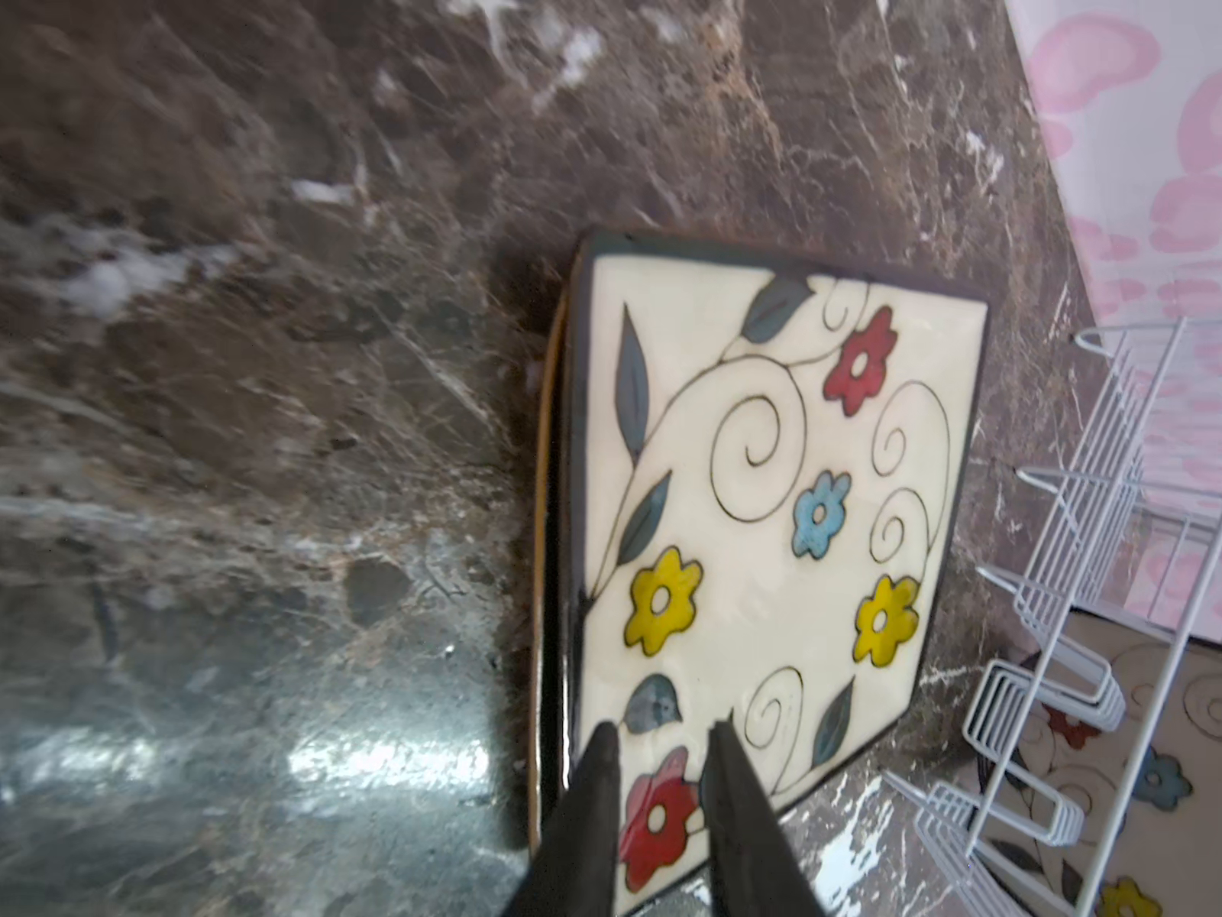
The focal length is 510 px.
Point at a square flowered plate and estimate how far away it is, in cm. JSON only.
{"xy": [759, 387], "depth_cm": 16.4}
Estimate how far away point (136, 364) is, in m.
0.099
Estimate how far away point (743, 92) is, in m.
0.168
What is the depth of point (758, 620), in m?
0.193
